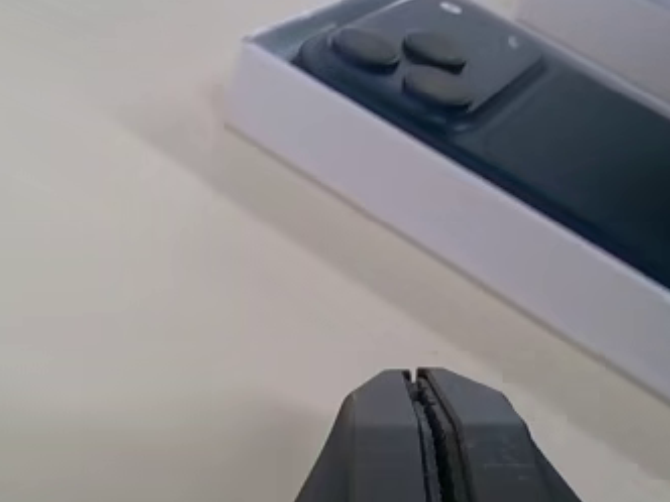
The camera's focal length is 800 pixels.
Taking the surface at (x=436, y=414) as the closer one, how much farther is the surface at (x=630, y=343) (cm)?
Around 7.0 cm deeper.

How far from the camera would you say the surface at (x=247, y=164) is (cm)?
Somewhere near 17.3 cm.

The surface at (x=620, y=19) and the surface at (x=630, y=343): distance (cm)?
roughly 17.4 cm

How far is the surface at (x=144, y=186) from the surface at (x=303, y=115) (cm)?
I get 3.7 cm.

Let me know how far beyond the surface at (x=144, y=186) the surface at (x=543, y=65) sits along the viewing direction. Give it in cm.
Looks like 5.5 cm.

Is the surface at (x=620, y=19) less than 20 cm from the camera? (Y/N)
N.

